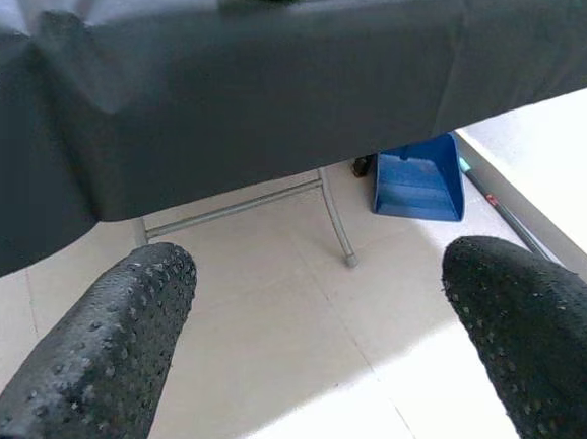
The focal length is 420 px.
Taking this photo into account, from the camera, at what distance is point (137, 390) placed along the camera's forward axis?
0.07 m

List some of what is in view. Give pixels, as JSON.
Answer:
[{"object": "blue dustpan", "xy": [416, 179]}]

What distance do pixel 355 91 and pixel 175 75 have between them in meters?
0.15

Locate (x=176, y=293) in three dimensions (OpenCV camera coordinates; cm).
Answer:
(-2.5, 1.6, 8.8)

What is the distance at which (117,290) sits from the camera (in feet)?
0.23

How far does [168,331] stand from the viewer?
0.08 metres

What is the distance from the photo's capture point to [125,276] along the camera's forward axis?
0.07 m

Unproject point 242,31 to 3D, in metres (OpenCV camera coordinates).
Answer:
(-0.033, -0.119, 0.259)

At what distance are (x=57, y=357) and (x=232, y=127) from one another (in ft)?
0.87

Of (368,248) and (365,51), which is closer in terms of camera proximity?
(365,51)

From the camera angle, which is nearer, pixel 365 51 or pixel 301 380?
pixel 365 51

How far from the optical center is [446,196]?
1.13 meters

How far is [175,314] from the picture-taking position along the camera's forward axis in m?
0.09

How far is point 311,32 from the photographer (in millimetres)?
277

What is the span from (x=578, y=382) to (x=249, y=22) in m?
0.26

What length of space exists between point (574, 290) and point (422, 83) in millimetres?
328

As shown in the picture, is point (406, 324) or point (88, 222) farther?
point (406, 324)

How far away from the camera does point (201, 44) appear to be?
255 millimetres
